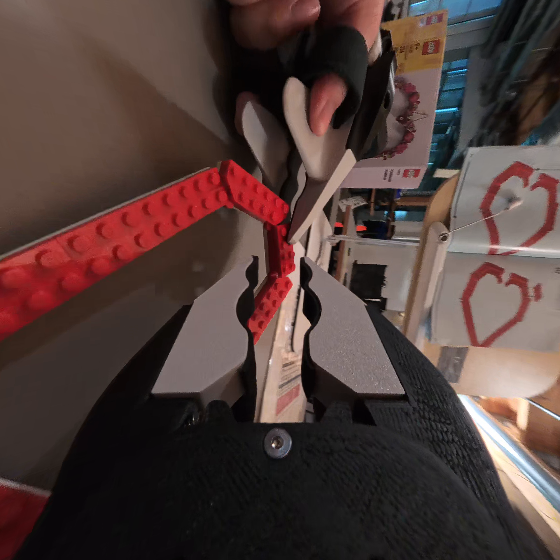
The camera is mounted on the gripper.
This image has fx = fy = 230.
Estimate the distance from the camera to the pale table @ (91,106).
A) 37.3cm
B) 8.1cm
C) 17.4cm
B)
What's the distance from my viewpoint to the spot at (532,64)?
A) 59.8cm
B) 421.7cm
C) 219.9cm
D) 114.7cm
B)
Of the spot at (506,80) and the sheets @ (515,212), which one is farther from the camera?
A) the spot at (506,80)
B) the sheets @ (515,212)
A)
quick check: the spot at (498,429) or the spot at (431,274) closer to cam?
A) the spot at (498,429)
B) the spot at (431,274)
B)
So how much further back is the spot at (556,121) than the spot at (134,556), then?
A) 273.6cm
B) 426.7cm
A)
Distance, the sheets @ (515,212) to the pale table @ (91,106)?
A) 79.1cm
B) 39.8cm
B)
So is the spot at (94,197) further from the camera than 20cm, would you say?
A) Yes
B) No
B)
